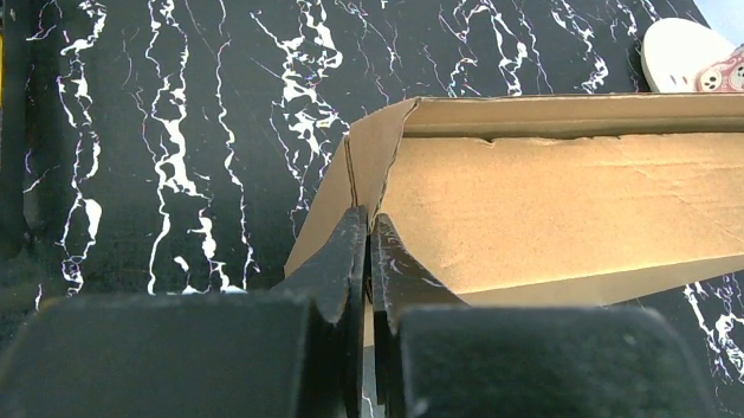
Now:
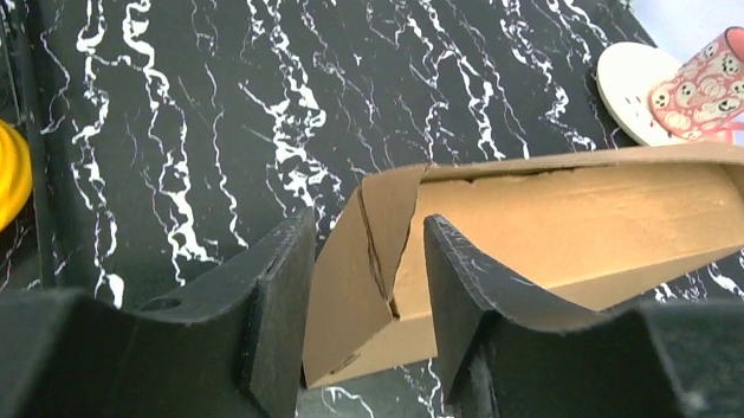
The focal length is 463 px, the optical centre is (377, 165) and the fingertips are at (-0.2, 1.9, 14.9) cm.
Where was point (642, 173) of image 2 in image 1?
[705, 148]
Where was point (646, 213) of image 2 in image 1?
[706, 196]
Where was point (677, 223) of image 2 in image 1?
[743, 211]
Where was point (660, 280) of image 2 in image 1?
[698, 277]
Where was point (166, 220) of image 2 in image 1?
[155, 148]
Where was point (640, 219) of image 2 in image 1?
[697, 203]
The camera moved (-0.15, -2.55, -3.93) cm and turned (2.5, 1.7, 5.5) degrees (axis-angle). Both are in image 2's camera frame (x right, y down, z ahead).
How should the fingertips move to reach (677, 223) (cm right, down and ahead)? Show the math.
Same point in image 1: (743, 211)
Lens distortion: small
Corrected for the turn = (743, 211) rotated by (-2.5, -1.7, -5.5) degrees = (726, 196)
Disparity in x = 726 - 677 = 49 px
Pixels from centre = 726 - 377 = 349 px
Depth = (focal length · move right - pixels from centre · move ahead) / disparity = (463 · (-0.15) - 349 · (-3.93)) / 49 = (-69.45 - (-1371.57)) / 49 = 1302.12 / 49 = 26.6 cm
Right of the camera ≈ 17.5 cm
Down from the camera ≈ 3.4 cm
Offset = (right, down, depth) - fingertips = (17.5, 3.4, 26.6) - (-0.2, 1.9, 14.9) = (17.7, 1.5, 11.7) cm
Would the fingertips close on that exact spot? no
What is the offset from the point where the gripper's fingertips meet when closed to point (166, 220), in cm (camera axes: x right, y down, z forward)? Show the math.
Same point in image 1: (155, 148)
Lens distortion: small
Corrected for the turn = (155, 148) rotated by (-2.5, -1.7, -5.5) degrees = (138, 190)
Disparity in y = 190 - 220 = -30 px
Pixels from centre = 190 - 165 = 25 px
Depth = (focal length · move down - pixels from centre · move ahead) / disparity = (463 · (-2.55) - 25 · (-3.93)) / (-30) = (-1180.65 - (-98.25)) / (-30) = -1082.4 / (-30) = 36.1 cm
Right of the camera ≈ -16.6 cm
Down from the camera ≈ 4.3 cm
Offset = (right, down, depth) - fingertips = (-16.6, 4.3, 36.1) - (-0.2, 1.9, 14.9) = (-16.4, 2.4, 21.2) cm
Would the fingertips close on that exact spot? no
